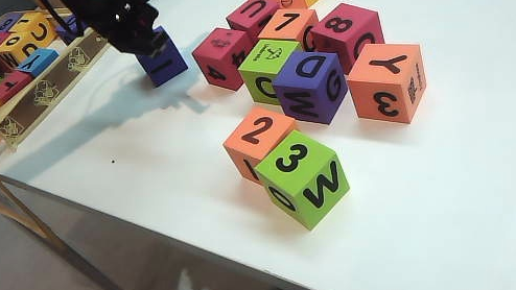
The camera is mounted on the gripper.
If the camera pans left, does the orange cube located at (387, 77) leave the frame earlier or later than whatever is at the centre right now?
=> earlier
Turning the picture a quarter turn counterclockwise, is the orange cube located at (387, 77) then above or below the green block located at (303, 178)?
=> above
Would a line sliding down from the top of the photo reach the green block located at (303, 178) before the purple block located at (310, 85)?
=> no
